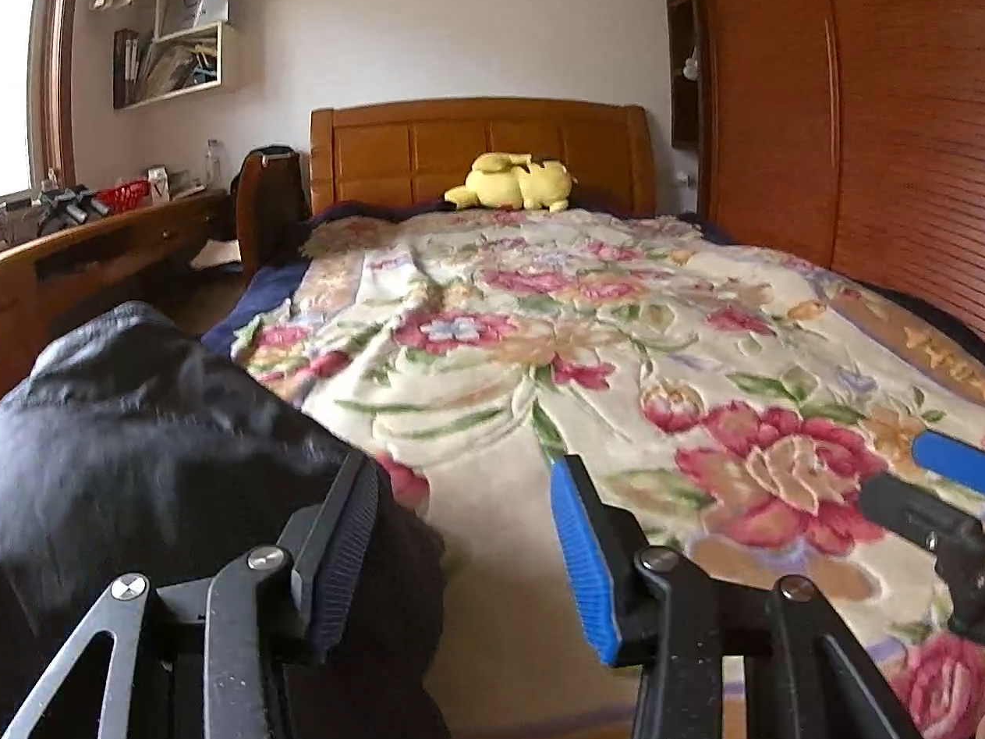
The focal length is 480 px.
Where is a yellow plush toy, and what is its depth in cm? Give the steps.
Pixel: (499, 180)
Edge pixels: (465, 180), (571, 183)
Size in the image = √((571 - 465)² + (183 - 180)²) = 106 px
Actual size ≈ 38.0 cm
Depth = focal length × actual size / size in the image = 480 × 38.0 / 106 = 172.1 cm
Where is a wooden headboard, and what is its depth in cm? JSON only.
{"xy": [399, 152], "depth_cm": 177.0}
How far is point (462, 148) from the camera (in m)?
1.790
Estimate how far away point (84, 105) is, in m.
1.186
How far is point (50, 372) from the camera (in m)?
0.238
